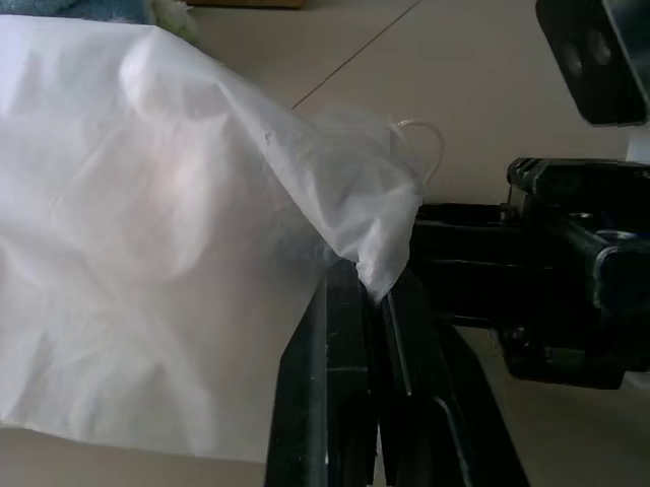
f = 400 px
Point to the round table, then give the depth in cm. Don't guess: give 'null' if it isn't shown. null
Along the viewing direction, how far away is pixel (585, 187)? 9.8 centimetres
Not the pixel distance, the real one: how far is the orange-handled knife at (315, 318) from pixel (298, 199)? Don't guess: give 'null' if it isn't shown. null
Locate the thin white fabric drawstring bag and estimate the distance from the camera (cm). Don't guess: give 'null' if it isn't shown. (173, 222), 9.5 centimetres
